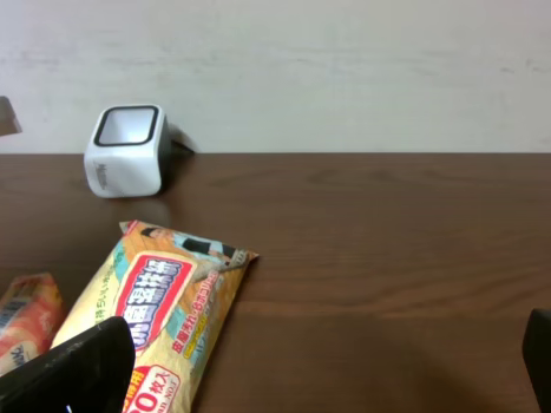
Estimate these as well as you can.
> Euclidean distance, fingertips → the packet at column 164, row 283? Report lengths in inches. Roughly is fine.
8
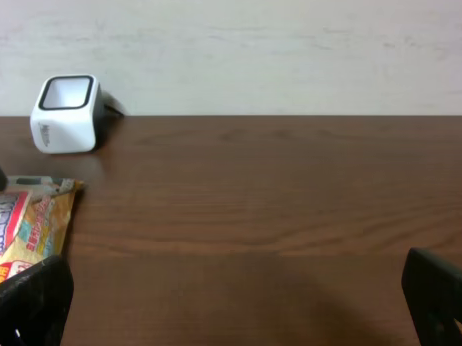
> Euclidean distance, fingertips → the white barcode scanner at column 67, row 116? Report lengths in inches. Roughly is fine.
18
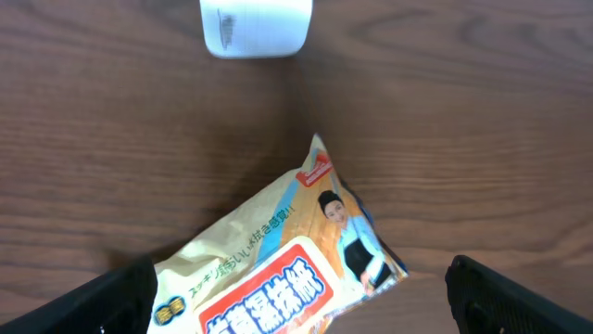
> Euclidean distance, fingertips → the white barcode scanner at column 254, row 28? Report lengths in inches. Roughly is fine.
8
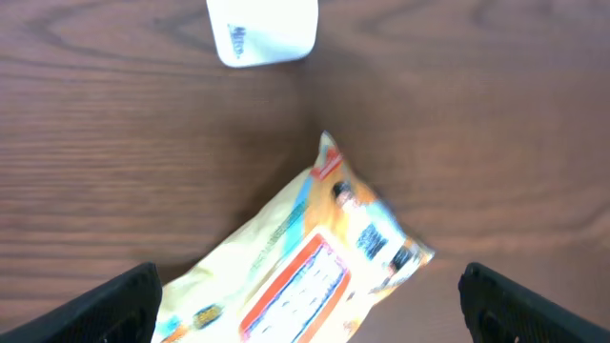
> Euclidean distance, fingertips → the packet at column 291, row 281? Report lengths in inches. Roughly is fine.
5
